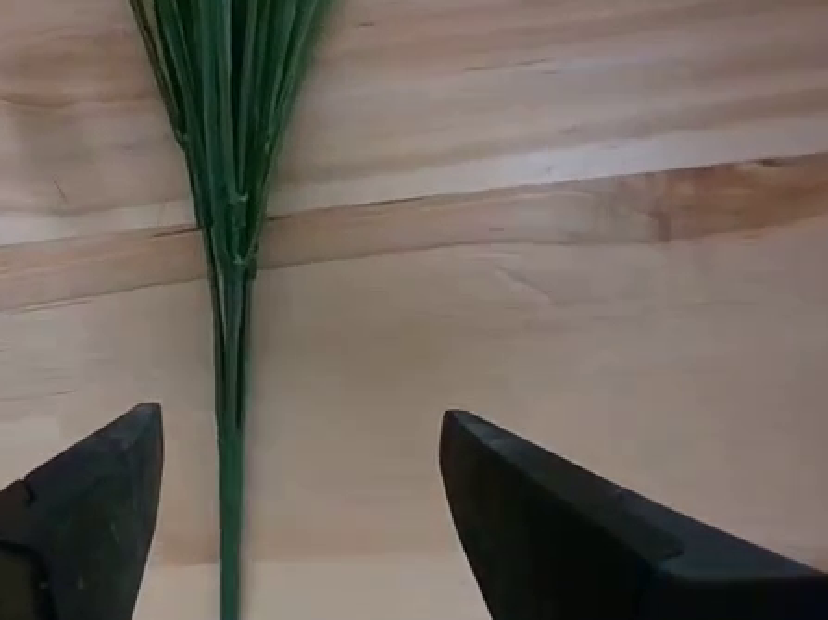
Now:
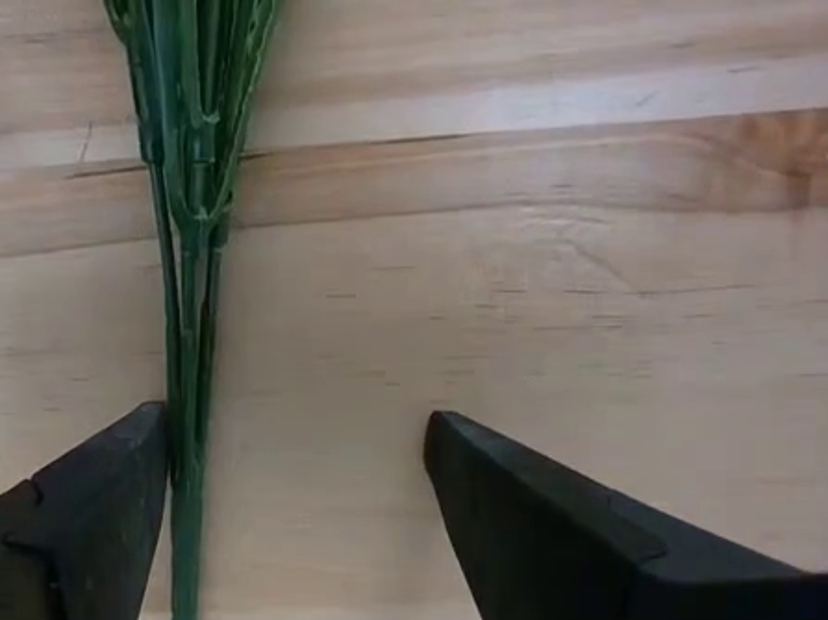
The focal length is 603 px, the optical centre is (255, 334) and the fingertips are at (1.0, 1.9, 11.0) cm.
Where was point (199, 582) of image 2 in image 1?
[242, 538]
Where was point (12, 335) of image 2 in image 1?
[107, 350]
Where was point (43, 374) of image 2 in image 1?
[129, 378]
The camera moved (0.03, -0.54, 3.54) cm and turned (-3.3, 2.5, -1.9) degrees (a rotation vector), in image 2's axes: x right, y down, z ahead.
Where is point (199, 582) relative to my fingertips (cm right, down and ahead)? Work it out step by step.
In image 1: (242, 538)
Lens distortion: small
With the camera's turn undone = (242, 538) rotated by (3.3, -2.5, 1.9) degrees = (210, 499)
Disparity in y = 499 − 582 = -83 px
Pixels from centre = 499 − 334 = 165 px
Depth = (focal length × move down − pixels from centre × move ahead) / disparity = (603 × (-0.54) − 165 × 3.54) / (-83) = (-325.62 − 584.1) / (-83) = -909.72 / (-83) = 11.0 cm
Right of the camera = (x − centre x) × depth / focal length = (199 − 255) × 11.0 / 603 = -1.0 cm
Down from the camera = (y − centre y) × depth / focal length = (582 − 334) × 11.0 / 603 = 4.5 cm
Offset = (right, down, depth) − fingertips = (-1.0, 4.5, 11.0) − (1.0, 1.9, 11.0) = (-2.0, 2.6, 0.0) cm
Between the fingers? no
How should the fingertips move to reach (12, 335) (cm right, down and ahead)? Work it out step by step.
In image 1: (107, 350)
Lens distortion: small
With the camera's turn undone = (107, 350) rotated by (3.3, -2.5, 1.9) degrees = (79, 310)
Disparity in x = 79 − 12 = 67 px
Pixels from centre = 79 − 255 = -176 px
Depth = (focal length × move right − pixels from centre × move ahead) / disparity = (603 × 0.03 − (-176) × 3.54) / 67 = (18.09 − (-623.04)) / 67 = 641.13 / 67 = 9.6 cm
Right of the camera = (x − centre x) × depth / focal length = (12 − 255) × 9.6 / 603 = -3.9 cm
Down from the camera = (y − centre y) × depth / focal length = (335 − 334) × 9.6 / 603 = 0.0 cm
Offset = (right, down, depth) − fingertips = (-3.9, 0.0, 9.6) − (1.0, 1.9, 11.0) = (-4.9, -1.9, -1.4) cm
Between the fingers? no
